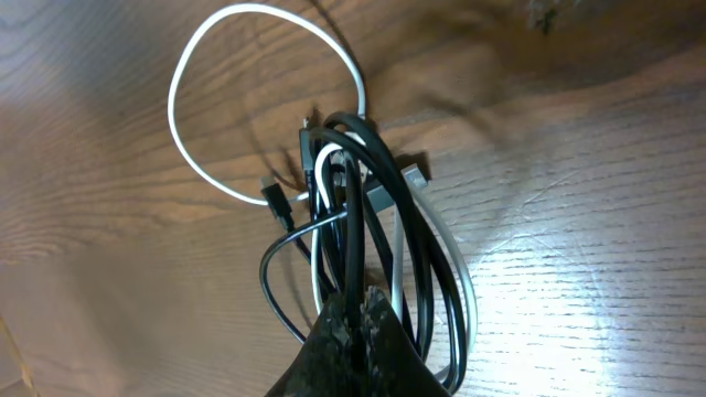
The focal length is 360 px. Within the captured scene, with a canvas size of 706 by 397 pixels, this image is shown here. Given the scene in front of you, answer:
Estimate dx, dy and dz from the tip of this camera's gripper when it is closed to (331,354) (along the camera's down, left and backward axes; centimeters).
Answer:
(-0.7, 0.3, 3.2)

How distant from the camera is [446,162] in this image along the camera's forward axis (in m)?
0.161

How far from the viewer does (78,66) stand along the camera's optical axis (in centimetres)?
30.5

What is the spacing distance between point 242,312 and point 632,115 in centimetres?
26.7

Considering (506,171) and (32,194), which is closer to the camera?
(506,171)

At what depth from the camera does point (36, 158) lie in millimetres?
410

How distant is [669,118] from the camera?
0.118 metres

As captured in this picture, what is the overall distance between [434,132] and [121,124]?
0.265m

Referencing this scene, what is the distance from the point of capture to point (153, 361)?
1.305ft

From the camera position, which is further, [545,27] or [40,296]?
[40,296]

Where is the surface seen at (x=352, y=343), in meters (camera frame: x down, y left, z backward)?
(0.028, -0.001, -0.067)

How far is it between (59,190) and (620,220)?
0.509m

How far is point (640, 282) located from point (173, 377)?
0.421 m

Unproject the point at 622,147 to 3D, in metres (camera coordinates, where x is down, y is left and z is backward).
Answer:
(-0.018, -0.097, -0.126)

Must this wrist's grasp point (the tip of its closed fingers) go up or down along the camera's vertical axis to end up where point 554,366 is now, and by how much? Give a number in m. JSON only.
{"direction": "down", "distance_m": 0.042}

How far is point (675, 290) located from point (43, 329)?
2.703ft

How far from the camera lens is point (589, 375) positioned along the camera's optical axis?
0.504ft

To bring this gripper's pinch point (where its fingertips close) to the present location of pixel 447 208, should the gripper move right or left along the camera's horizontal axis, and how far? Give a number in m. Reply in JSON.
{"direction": "right", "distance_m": 0.046}

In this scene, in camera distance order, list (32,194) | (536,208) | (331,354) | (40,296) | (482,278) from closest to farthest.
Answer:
1. (331,354)
2. (536,208)
3. (482,278)
4. (32,194)
5. (40,296)

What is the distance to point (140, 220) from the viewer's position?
0.322 metres

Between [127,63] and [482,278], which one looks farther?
[127,63]

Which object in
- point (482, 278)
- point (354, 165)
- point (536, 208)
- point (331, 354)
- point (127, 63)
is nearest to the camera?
point (331, 354)

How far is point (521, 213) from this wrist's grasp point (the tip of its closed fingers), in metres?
0.095

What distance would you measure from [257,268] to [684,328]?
224mm

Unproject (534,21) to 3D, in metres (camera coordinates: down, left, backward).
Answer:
(-0.064, -0.067, -0.129)

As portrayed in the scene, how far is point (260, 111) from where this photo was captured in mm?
210

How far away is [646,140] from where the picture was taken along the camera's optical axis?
12.2cm
